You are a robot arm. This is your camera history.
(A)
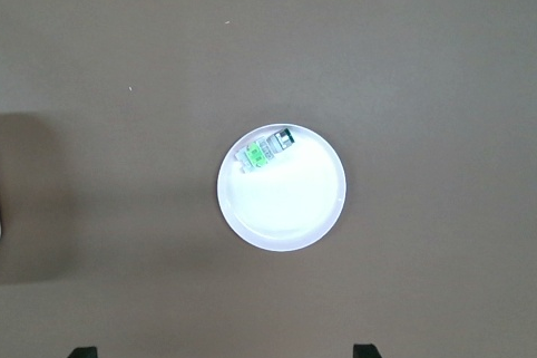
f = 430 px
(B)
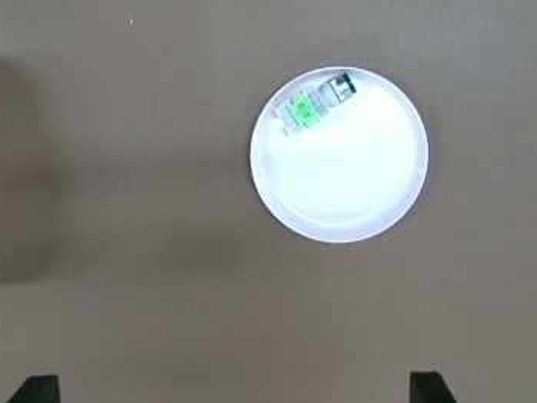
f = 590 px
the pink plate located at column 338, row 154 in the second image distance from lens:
24.8 in
